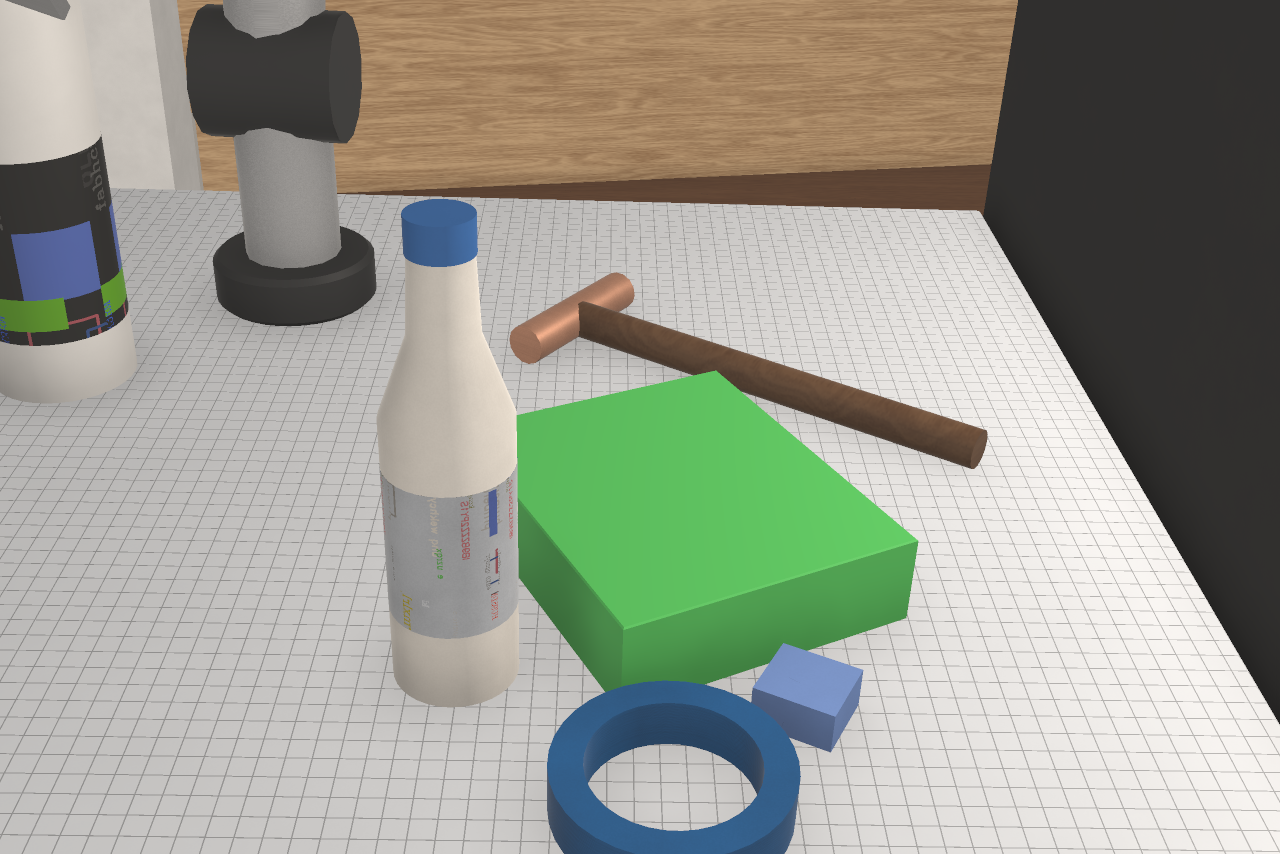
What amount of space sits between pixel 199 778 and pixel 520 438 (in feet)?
0.82

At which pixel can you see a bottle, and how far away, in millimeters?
(448, 476), 603 millimeters

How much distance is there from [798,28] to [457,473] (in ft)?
8.78

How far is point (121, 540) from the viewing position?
772 millimetres

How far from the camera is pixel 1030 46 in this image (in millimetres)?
1119

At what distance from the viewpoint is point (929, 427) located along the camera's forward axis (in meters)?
0.86

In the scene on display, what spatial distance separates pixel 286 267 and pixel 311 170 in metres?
0.07

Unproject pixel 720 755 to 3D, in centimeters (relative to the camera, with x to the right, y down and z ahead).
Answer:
(3.6, 14.6, 64.3)

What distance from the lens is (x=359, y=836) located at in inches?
23.45

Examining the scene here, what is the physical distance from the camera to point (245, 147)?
96.2cm

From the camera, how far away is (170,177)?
2031 millimetres

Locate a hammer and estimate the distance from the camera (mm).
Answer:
[742, 370], 921 mm

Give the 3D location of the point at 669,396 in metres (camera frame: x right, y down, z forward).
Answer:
(0.017, -0.017, 0.828)

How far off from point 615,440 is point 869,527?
0.15m

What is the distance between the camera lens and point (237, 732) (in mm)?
647

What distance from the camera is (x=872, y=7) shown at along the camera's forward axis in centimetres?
311.1

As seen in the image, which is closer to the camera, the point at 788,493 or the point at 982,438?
the point at 788,493

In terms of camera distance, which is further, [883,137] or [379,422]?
[883,137]

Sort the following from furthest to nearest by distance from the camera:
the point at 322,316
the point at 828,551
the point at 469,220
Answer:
the point at 322,316, the point at 828,551, the point at 469,220
